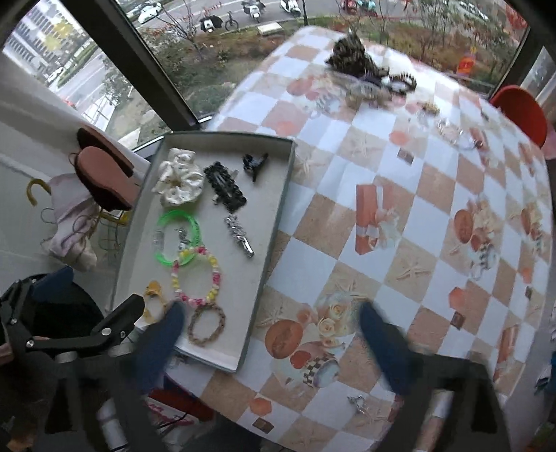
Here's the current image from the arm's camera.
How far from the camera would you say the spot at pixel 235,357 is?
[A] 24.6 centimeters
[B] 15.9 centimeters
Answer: [A] 24.6 centimeters
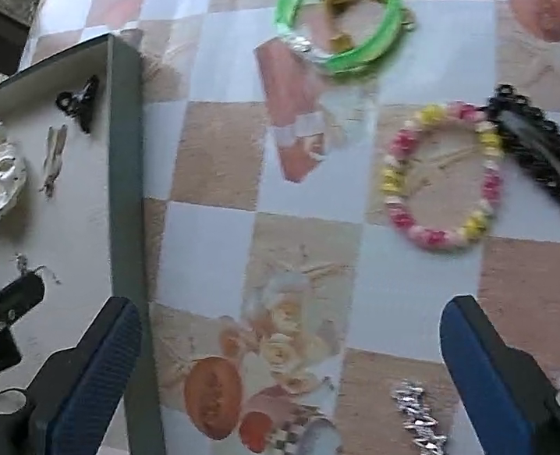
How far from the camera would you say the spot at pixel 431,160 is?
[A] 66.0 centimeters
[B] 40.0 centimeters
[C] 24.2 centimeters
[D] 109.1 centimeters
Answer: [C] 24.2 centimeters
